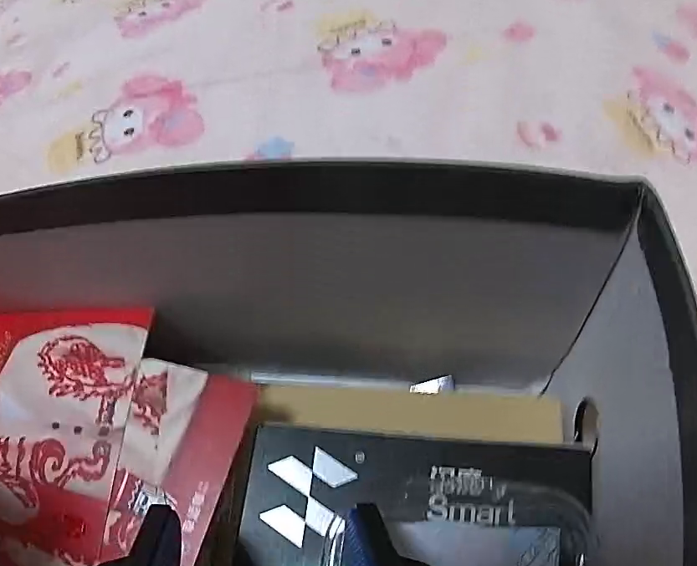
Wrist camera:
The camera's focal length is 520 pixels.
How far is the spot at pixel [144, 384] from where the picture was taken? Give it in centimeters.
About 15.4cm
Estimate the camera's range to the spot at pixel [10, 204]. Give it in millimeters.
About 127mm
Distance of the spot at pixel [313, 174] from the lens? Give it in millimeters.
About 117mm
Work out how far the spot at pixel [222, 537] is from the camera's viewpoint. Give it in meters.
About 0.127m
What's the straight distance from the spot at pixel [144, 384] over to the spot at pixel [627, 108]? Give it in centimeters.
About 28.2cm
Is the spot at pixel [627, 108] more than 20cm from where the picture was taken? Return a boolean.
True
